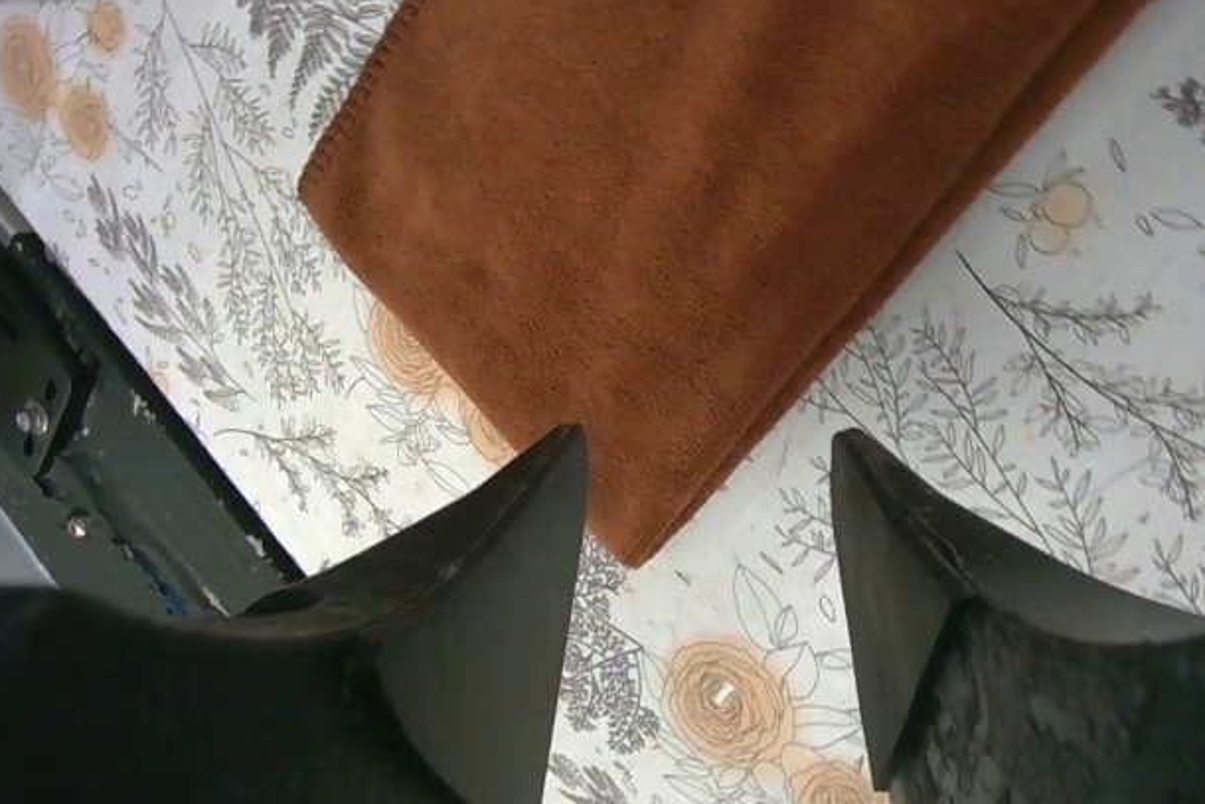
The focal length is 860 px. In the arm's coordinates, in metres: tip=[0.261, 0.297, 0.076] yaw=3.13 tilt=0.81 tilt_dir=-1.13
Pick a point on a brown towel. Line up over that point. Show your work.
Brown towel: at (723, 62)
Spot straight below the gripper: (821, 370)
Gap right in the picture ≈ -0.025 m
Gap up in the picture ≈ 0.073 m
Picture right, in the arm's axes = (cos(yaw), sin(yaw)) = (cos(3.13), sin(3.13)) = (-1.000, 0.012)
Picture up, in the arm's axes = (-sin(yaw), cos(yaw)) = (-0.012, -1.000)
Move = gap right * picture right + gap up * picture up = -0.025 * (-1.000, 0.012) + 0.073 * (-0.012, -1.000) = (0.024, -0.073) m
Target = tip + move = (0.261, 0.297) + (0.024, -0.073) = (0.285, 0.224) m
Distance to move = sqrt(0.024^2 + (-0.073)^2) = 0.077 m
Lined up to begin with (within 0.02 m)? 0.077 >= 0.02, so no
